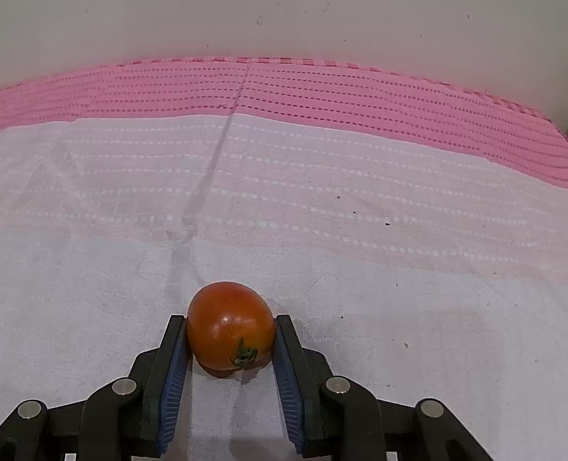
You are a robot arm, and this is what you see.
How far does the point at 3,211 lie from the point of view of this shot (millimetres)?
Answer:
About 154 mm.
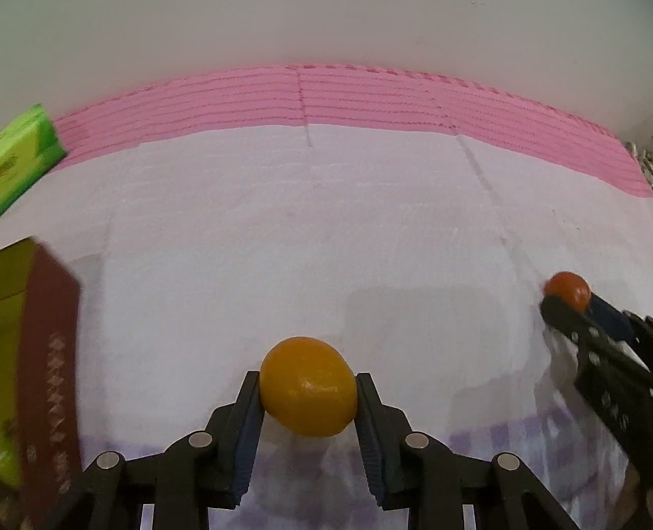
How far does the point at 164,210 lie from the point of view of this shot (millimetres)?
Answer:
About 195 mm.
